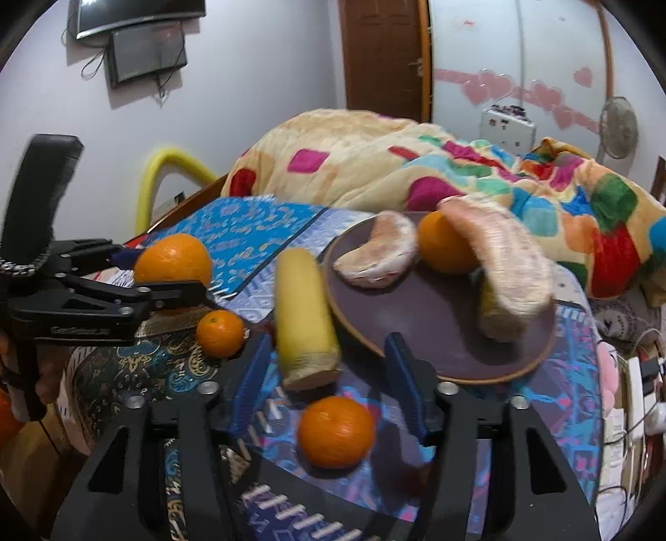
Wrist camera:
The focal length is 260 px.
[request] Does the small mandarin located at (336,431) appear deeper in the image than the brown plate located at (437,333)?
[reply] No
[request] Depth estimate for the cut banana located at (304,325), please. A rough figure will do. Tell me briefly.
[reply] Somewhere near 14 cm.
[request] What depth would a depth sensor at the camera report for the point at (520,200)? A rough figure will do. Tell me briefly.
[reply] Looks like 38 cm.
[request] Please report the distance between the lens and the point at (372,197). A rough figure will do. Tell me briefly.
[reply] 43 cm.
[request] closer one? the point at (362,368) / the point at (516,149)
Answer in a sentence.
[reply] The point at (362,368) is closer.
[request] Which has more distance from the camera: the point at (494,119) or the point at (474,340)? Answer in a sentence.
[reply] The point at (494,119) is the more distant one.
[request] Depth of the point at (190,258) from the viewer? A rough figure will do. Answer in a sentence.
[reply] I'd say 16 cm.
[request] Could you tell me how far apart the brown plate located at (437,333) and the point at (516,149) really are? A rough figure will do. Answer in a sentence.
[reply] It's about 161 cm.
